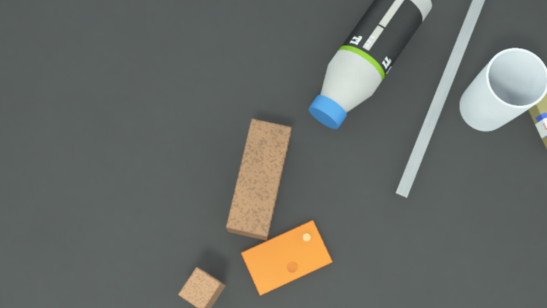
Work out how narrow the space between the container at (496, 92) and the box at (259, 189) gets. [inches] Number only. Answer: 6.0
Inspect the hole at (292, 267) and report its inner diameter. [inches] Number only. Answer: 0.4
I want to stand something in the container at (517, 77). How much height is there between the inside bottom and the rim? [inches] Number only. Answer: 2.7
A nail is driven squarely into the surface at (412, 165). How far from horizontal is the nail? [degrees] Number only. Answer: 90
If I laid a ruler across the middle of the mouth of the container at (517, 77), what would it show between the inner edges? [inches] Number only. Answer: 1.8
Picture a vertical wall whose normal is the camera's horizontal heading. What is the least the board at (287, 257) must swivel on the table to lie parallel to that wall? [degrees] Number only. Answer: 25
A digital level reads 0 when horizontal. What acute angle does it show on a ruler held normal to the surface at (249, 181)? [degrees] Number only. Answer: 90
